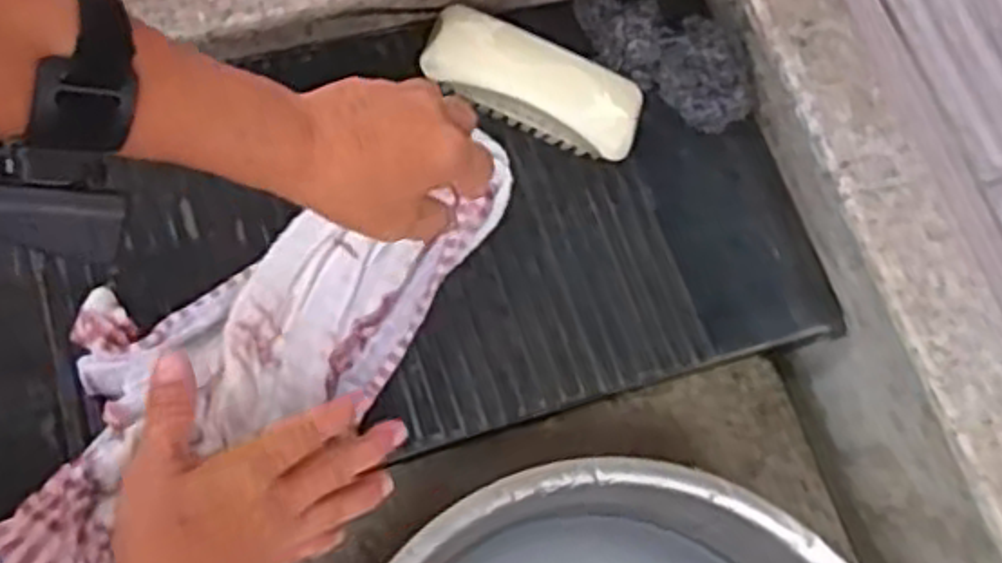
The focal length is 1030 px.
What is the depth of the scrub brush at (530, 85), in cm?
61.4
